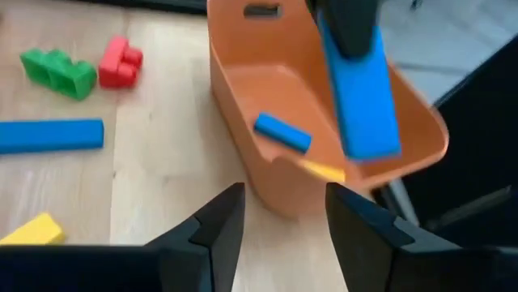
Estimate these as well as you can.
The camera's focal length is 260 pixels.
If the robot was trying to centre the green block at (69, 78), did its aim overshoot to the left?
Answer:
no
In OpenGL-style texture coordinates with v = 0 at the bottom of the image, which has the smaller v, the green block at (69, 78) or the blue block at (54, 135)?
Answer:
the blue block
